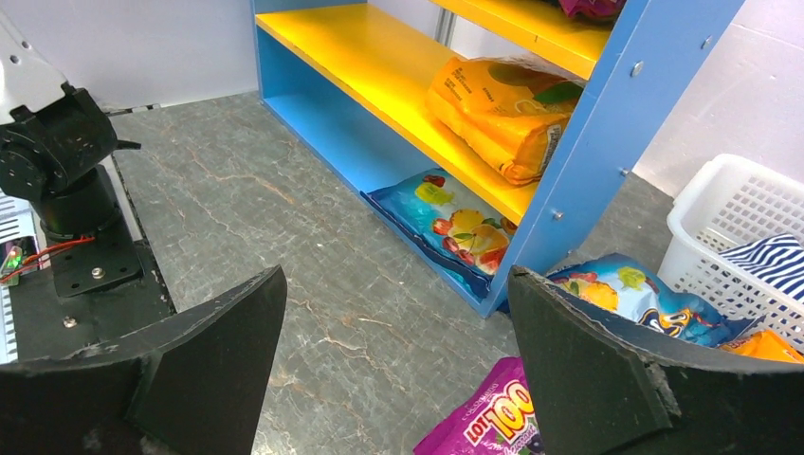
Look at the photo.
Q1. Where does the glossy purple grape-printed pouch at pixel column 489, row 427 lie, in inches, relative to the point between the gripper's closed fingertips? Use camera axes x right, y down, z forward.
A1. (2.7, 5.2, 6.2)

